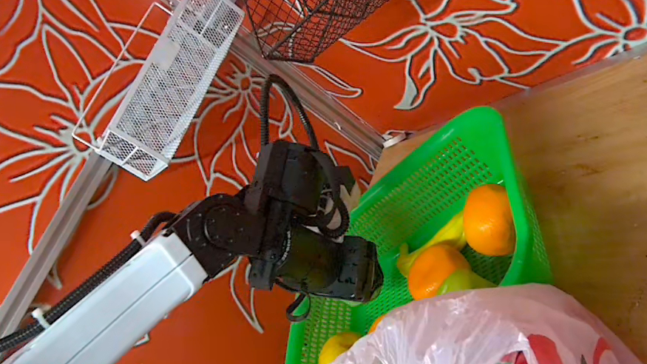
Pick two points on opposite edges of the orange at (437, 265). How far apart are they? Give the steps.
Real size ≈ 6.9 cm
Endpoints: (409, 288), (457, 250)
Apparent size = sqrt((457 - 409)^2 + (288 - 250)^2) = 61 px
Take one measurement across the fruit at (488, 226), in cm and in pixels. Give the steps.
Real size ≈ 7.0 cm
Endpoints: (482, 186), (493, 255)
Apparent size = sqrt((493 - 482)^2 + (255 - 186)^2) = 70 px
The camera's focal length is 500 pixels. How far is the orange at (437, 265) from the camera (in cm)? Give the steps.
Distance = focal length * real size / apparent size = 500 * 6.9 / 61 = 56.6 cm
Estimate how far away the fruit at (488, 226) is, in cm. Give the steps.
Distance = focal length * real size / apparent size = 500 * 7.0 / 70 = 50.0 cm
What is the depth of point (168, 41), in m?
0.667
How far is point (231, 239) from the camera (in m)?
0.450
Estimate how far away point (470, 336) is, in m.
0.258
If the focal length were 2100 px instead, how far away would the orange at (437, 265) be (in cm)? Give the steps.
Distance = focal length * real size / apparent size = 2100 * 6.9 / 61 = 237.5 cm
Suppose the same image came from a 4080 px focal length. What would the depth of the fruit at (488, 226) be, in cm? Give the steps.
Distance = focal length * real size / apparent size = 4080 * 7.0 / 70 = 408.0 cm
